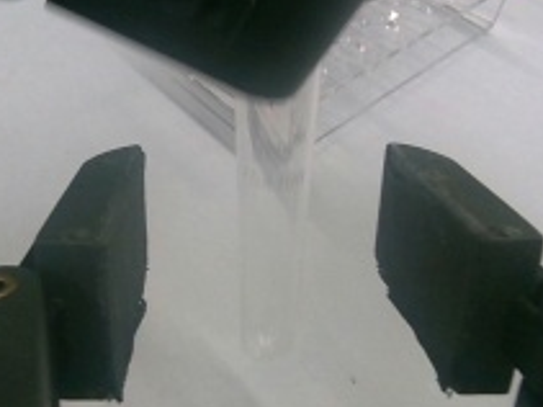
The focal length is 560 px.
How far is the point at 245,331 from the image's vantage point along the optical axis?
0.195m

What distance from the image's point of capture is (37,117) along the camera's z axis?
0.254 meters

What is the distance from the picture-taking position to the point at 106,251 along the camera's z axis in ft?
0.243

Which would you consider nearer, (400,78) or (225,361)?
(225,361)

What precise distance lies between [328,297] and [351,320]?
0.012m

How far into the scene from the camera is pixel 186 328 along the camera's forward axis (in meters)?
0.195

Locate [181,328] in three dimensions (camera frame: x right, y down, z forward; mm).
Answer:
(-32, 44, 195)

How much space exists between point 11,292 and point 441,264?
6.0cm

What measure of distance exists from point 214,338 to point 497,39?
233 mm

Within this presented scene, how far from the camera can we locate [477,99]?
28.4cm

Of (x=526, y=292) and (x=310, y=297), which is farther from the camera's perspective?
(x=310, y=297)

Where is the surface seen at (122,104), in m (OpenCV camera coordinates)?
(-0.072, -0.048, 0.265)

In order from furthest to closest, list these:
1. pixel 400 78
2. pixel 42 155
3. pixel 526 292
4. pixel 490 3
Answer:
pixel 490 3, pixel 400 78, pixel 42 155, pixel 526 292

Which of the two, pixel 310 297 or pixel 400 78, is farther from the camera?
pixel 400 78

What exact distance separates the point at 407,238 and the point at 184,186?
0.153 meters

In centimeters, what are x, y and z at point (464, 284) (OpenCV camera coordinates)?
(2.6, 1.1, 8.0)

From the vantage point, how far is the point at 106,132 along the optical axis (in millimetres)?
252

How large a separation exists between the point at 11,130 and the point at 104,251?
20.4 centimetres

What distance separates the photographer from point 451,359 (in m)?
0.084

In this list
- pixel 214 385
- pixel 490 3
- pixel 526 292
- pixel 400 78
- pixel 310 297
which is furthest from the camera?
pixel 490 3

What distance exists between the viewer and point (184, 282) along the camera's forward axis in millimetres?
206

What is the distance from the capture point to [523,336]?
7.7 centimetres

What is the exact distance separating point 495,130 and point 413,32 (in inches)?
2.64
